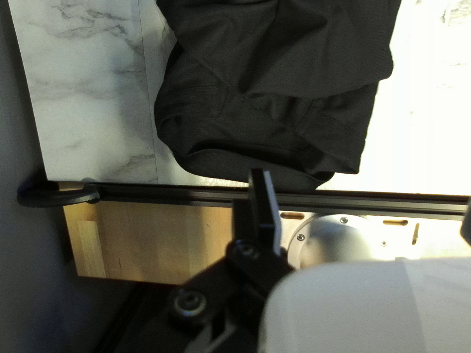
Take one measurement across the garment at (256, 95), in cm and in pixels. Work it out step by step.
Physical span ≈ 21.4 cm
Opposite edges: (157, 95), (374, 95)
Apparent span = 374 - 157 = 217 px
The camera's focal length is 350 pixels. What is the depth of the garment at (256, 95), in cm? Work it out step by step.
Depth = focal length × physical span / apparent span = 350 × 21.4 / 217 = 34.5 cm
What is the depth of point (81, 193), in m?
0.45
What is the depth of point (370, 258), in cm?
36.9
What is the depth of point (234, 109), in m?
0.38
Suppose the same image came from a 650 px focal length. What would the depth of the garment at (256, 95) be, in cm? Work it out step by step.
Depth = focal length × physical span / apparent span = 650 × 21.4 / 217 = 64.1 cm
